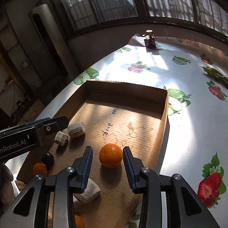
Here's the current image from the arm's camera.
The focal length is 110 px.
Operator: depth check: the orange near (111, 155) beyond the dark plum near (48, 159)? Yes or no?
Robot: no
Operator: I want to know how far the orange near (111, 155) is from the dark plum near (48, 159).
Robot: 131 millimeters
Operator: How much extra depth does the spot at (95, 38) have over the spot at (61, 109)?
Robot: 1042 millimeters
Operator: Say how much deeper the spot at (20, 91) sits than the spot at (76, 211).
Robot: 1158 millimeters
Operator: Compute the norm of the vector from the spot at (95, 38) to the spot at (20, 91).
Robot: 1463 millimeters
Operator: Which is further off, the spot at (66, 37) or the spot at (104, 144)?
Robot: the spot at (66, 37)
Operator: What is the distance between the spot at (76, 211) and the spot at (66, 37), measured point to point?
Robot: 2115 millimeters
